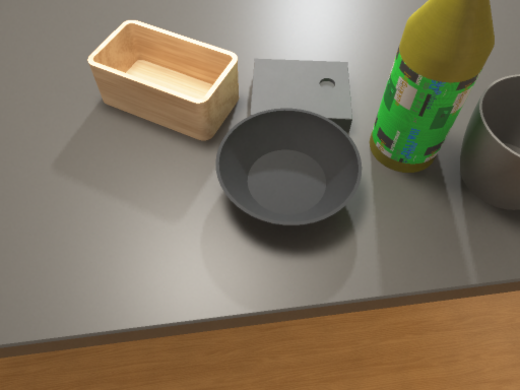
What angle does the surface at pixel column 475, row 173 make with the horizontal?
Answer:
~79°
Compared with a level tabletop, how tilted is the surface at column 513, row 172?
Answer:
~87°
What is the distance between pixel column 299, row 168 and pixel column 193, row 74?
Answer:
~17.2 centimetres
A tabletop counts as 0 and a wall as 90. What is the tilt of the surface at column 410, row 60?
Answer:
~90°
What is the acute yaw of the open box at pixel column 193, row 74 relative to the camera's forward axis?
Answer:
~65°
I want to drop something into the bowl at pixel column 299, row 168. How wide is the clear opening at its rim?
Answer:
~12.9 centimetres
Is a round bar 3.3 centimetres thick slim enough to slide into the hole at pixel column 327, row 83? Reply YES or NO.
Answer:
NO
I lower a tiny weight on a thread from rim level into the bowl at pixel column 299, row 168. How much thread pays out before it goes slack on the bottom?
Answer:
~3.1 centimetres
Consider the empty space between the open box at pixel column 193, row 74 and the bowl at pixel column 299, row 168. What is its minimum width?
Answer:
~2.9 centimetres
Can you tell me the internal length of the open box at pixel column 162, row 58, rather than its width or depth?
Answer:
~12.9 centimetres
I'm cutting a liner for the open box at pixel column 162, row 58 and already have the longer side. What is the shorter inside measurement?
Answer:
~6.9 centimetres
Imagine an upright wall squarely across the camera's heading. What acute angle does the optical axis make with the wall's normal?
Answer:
~57°
